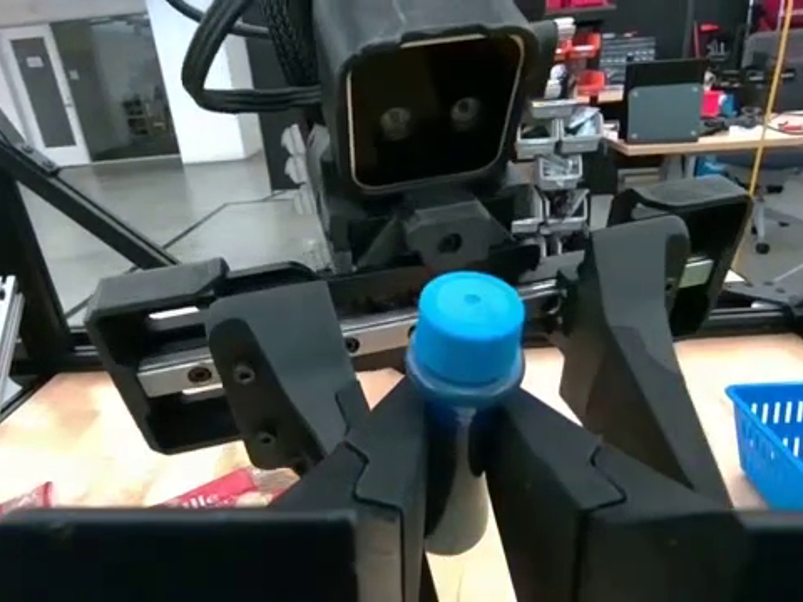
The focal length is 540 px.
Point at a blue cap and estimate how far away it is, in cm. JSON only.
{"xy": [472, 315], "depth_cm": 8.1}
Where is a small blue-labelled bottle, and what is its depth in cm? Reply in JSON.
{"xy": [465, 350], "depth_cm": 8.0}
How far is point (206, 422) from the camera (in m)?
0.161
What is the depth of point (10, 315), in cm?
49.6
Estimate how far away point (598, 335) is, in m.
0.135
